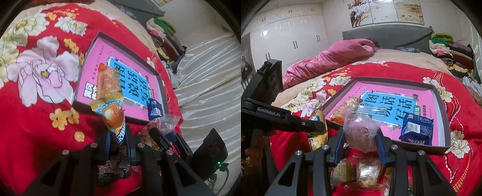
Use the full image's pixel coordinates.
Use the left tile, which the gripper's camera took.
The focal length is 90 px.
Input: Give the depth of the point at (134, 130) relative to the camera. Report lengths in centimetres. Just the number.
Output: 19.0
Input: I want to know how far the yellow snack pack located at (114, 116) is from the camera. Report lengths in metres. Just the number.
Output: 0.098
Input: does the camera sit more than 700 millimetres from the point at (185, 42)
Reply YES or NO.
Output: YES
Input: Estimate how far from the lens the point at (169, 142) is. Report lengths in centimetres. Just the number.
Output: 12.5
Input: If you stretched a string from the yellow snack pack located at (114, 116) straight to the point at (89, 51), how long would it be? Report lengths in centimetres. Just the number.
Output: 15.7
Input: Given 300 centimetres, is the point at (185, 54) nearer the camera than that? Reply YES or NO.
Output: YES
